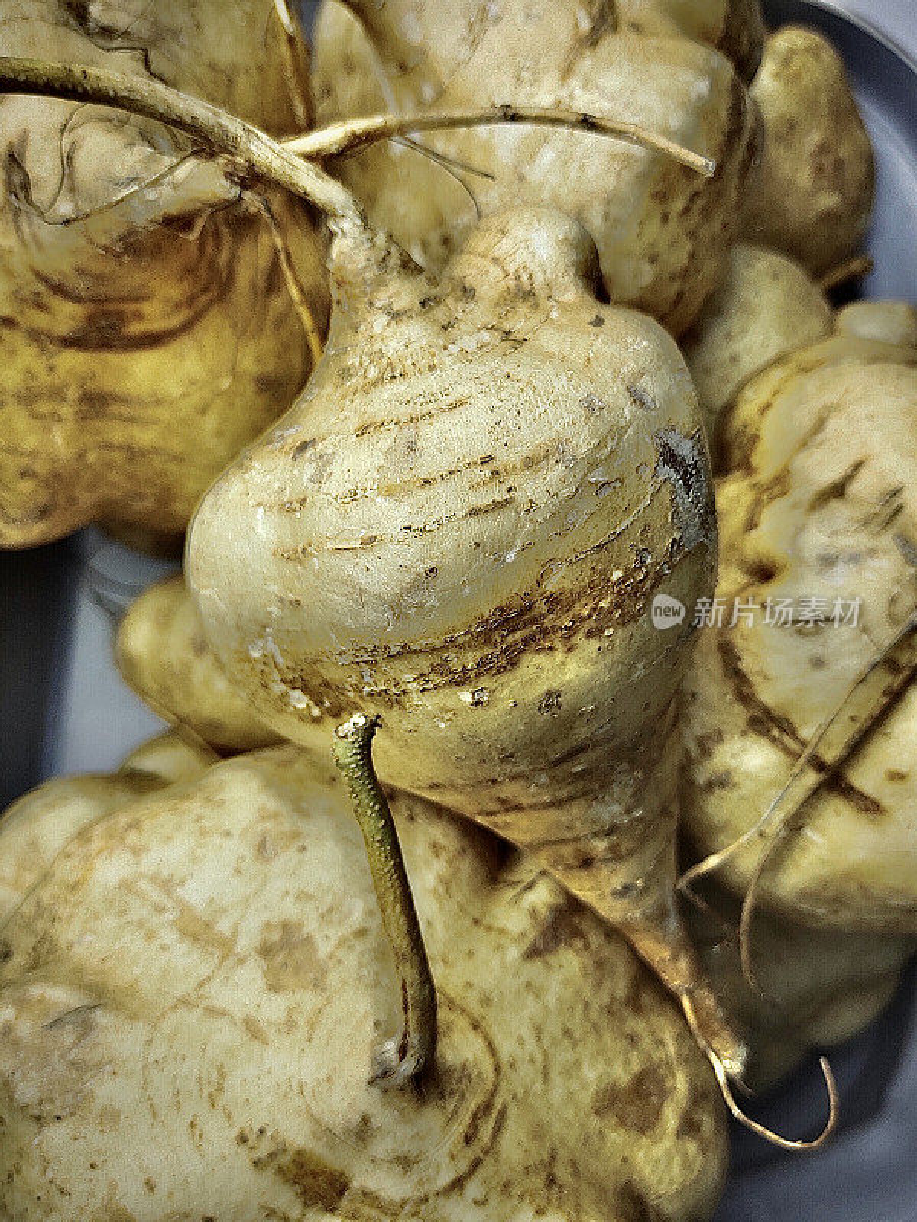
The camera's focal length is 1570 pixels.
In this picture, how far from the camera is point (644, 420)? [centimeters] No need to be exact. 27 cm.
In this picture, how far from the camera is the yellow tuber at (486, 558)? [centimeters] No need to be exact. 25 cm.
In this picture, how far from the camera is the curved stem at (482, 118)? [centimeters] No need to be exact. 27 cm.
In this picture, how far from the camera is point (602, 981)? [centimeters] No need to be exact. 31 cm.
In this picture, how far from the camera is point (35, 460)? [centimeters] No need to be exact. 31 cm.
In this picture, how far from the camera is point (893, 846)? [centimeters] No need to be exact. 30 cm.
